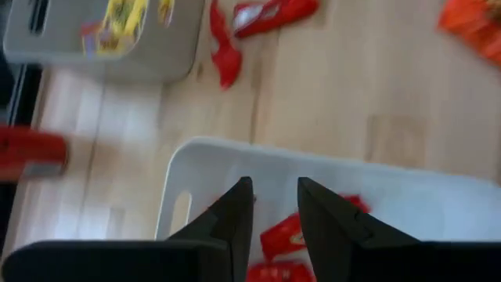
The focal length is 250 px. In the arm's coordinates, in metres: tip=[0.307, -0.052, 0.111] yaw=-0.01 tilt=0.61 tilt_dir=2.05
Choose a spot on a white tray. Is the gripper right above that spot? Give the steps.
White tray: pixel (441, 207)
Spot straight below the gripper: (308, 188)
Gap right in the image ≈ 0.097 m
Gap up in the image ≈ -0.015 m
Image right, in the arm's axes = (cos(yaw), sin(yaw)) = (cos(-0.01), sin(-0.01)) = (1.000, -0.010)
Image up, in the arm's axes = (-sin(yaw), cos(yaw)) = (0.010, 1.000)
Move = gap right × image right + gap up × image up = 0.097 × (1.000, -0.010) + (-0.015) × (0.010, 1.000) = (0.097, -0.016) m
Goal = tip + move = (0.307, -0.052) + (0.097, -0.016) = (0.404, -0.068) m
Length of the move = √(0.097² + (-0.016)²) = 0.098 m
Lined up (within 0.02 m)? 0.098 ≥ 0.02, so no
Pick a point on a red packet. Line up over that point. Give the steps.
Red packet: pixel (258, 16)
Spot straight below the gripper: (308, 188)
Gap right in the image ≈ -0.037 m
Gap up in the image ≈ 0.162 m
Image right, in the arm's axes = (cos(yaw), sin(yaw)) = (cos(-0.01), sin(-0.01)) = (1.000, -0.010)
Image up, in the arm's axes = (-sin(yaw), cos(yaw)) = (0.010, 1.000)
Move = gap right × image right + gap up × image up = -0.037 × (1.000, -0.010) + 0.162 × (0.010, 1.000) = (-0.035, 0.162) m
Goal = tip + move = (0.307, -0.052) + (-0.035, 0.162) = (0.272, 0.110) m
Length of the move = √((-0.035)² + 0.162²) = 0.166 m
Lined up to begin with (within 0.02 m)? 0.166 ≥ 0.02, so no
